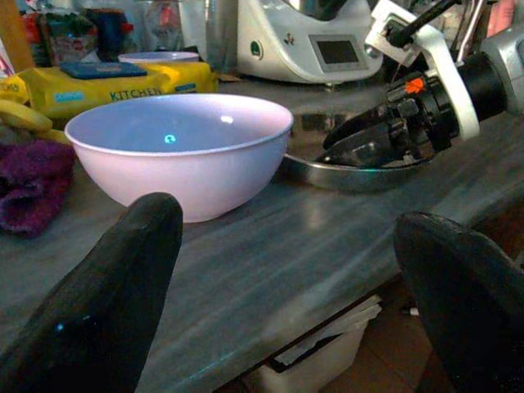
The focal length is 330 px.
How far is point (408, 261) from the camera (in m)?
0.093
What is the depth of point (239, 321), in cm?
15.1
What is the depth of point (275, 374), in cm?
66.2
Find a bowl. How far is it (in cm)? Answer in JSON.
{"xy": [211, 155], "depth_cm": 16.8}
